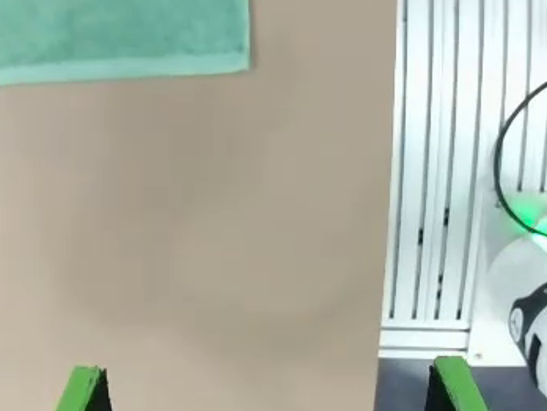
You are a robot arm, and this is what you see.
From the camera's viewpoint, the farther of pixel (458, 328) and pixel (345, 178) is pixel (458, 328).
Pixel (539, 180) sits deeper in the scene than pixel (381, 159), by 12.1 cm.
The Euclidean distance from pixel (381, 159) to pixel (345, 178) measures 3.9 cm.
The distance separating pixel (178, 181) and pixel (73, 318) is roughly 21.8 cm.
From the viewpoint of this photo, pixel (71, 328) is 63.3 cm away.
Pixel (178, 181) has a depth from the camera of 56.4 cm.
